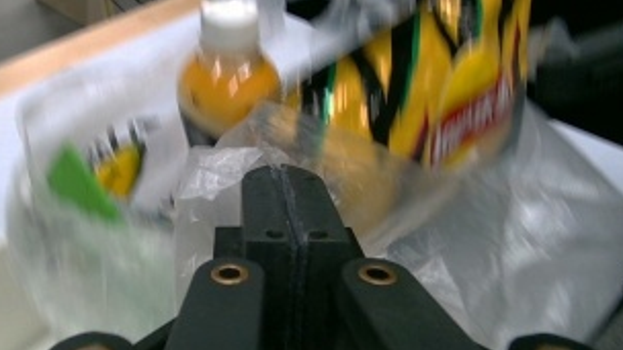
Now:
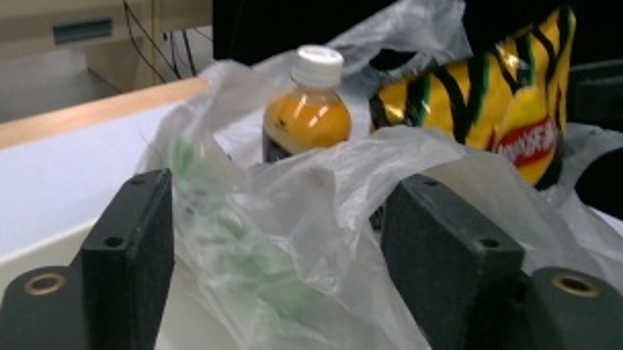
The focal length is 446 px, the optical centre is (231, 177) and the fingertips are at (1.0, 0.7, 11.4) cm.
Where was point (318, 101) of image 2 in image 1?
[236, 62]
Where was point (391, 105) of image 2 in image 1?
[286, 107]
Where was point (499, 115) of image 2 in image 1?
[434, 91]
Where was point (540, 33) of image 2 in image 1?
out of view
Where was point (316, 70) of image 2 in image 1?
[224, 35]
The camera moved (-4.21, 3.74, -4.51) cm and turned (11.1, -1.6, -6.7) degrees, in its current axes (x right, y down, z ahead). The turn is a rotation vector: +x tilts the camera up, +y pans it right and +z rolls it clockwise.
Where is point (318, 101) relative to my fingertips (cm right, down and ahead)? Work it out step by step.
Match in image 1: (236, 62)
Lens distortion: small
Corrected for the turn = (236, 62) rotated by (-11.1, 1.6, 6.7) degrees = (256, 153)
Parallax in x = 256 - 318 = -62 px
Pixels from centre = 256 - 231 = 25 px
Depth = (focal length · move right - pixels from centre · move ahead) / parallax = (446 · (-4.21) - 25 · (-4.51)) / (-62) = (-1877.66 - (-112.75)) / (-62) = -1764.91 / (-62) = 28.5 cm
Right of the camera = (x - centre x) · depth / focal length = (318 - 231) · 28.5 / 446 = 5.6 cm
Down from the camera = (y - centre y) · depth / focal length = (101 - 177) · 28.5 / 446 = -4.9 cm
Offset = (right, down, depth) - fingertips = (5.6, -4.9, 28.5) - (1.0, 0.7, 11.4) = (4.6, -5.6, 17.1) cm
Would the fingertips close on that exact spot? no
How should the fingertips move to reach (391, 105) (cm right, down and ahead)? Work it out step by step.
Match in image 1: (286, 107)
Lens distortion: small
Corrected for the turn = (286, 107) rotated by (-11.1, 1.6, 6.7) degrees = (301, 201)
Parallax in y = 201 - 105 = 96 px
Pixels from centre = 201 - 177 = 24 px
Depth = (focal length · move down - pixels from centre · move ahead) / parallax = (446 · 3.74 - 24 · (-4.51)) / 96 = (1668.04 - (-108.24)) / 96 = 1776.28 / 96 = 18.5 cm
Right of the camera = (x - centre x) · depth / focal length = (391 - 231) · 18.5 / 446 = 6.6 cm
Down from the camera = (y - centre y) · depth / focal length = (105 - 177) · 18.5 / 446 = -3.0 cm
Offset = (right, down, depth) - fingertips = (6.6, -3.0, 18.5) - (1.0, 0.7, 11.4) = (5.6, -3.7, 7.1) cm
Would the fingertips close on that exact spot? no
